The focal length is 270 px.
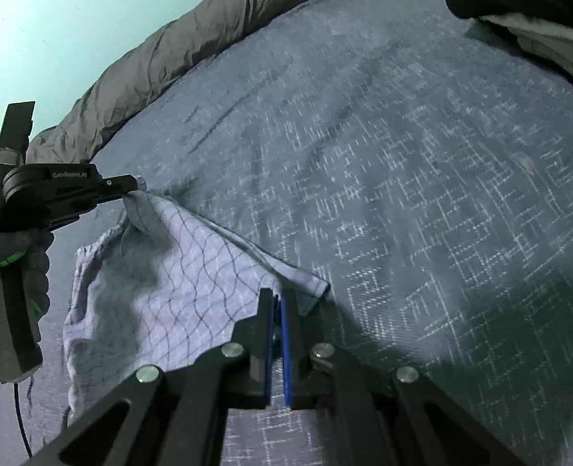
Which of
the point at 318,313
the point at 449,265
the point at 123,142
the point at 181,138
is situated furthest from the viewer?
the point at 123,142

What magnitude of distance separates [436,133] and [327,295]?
0.429 feet

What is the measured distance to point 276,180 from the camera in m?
0.212

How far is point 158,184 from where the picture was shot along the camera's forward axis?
322 mm

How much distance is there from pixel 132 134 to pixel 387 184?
25.87 inches

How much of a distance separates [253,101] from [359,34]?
186 millimetres

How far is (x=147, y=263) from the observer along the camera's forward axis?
22.5 centimetres

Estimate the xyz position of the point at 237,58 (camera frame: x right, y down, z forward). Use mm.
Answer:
(-104, -382, 501)

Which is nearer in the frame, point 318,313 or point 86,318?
point 318,313

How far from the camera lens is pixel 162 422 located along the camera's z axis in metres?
0.056

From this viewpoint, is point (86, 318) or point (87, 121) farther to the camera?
point (87, 121)

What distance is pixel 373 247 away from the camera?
0.472ft

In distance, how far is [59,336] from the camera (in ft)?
0.875

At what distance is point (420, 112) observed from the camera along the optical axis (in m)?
0.175

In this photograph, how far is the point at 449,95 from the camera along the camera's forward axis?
168mm

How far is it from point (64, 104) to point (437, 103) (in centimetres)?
138.8

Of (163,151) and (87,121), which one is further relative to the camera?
(87,121)

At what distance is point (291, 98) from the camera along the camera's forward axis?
0.275 meters

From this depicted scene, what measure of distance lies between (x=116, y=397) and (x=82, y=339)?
0.232 m

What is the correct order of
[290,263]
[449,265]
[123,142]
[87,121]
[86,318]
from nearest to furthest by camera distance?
[449,265]
[290,263]
[86,318]
[123,142]
[87,121]

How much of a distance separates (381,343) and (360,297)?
2.7 cm

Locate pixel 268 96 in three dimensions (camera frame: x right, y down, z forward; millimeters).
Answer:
(-21, -168, 306)

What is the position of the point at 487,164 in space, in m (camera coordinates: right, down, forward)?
(0.122, -0.040, 0.127)
